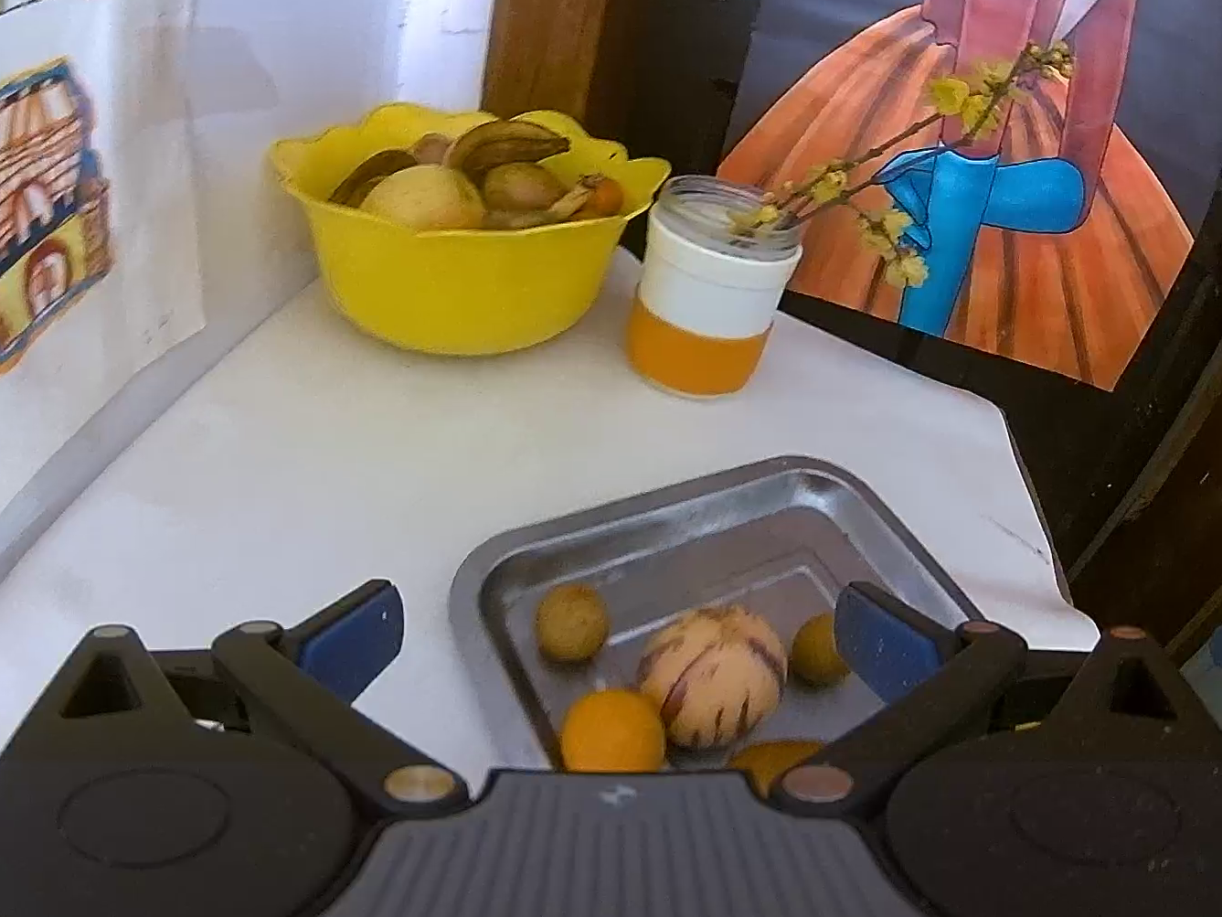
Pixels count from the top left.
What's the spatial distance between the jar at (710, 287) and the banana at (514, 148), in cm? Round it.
Around 15 cm.
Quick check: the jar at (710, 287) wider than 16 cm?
No.
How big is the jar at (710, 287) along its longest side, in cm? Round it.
Around 12 cm.
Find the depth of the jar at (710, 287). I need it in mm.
Around 324 mm.
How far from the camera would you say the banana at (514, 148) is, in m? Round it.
Around 0.37 m.
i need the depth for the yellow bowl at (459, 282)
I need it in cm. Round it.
Around 30 cm.
